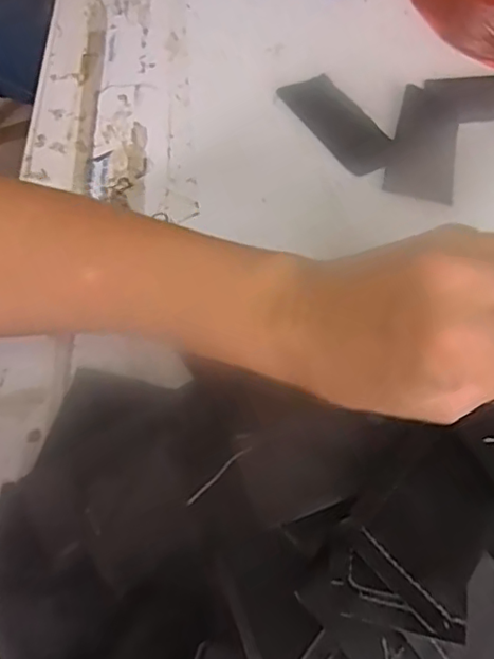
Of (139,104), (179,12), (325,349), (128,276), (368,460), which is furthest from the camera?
(179,12)

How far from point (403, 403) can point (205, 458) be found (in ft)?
0.48

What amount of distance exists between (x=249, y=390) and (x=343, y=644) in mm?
120

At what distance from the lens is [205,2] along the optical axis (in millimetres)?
599

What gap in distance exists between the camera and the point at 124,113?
1.717 ft

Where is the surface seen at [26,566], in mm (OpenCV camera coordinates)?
(-106, 111, 356)

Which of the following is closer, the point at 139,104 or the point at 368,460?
the point at 368,460

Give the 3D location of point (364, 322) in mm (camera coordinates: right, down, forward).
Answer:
(39, -4, 214)

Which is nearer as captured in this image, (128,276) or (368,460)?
(128,276)

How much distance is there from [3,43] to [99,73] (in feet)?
1.45

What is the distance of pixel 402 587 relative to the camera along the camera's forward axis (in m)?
0.29

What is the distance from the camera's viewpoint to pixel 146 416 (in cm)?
37.1

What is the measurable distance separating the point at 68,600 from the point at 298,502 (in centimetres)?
12.0

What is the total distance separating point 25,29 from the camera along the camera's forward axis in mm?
884

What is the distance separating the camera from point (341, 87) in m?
0.54

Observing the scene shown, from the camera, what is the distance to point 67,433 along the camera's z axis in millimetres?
391

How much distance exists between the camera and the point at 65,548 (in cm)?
35.0

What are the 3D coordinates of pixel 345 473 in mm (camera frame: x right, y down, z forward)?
(47, 63, 312)

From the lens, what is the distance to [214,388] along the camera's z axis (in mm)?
362

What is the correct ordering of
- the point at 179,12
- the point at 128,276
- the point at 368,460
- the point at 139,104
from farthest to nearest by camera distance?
the point at 179,12, the point at 139,104, the point at 368,460, the point at 128,276

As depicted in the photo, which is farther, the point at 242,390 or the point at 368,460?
the point at 242,390

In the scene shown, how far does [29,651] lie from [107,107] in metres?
0.38
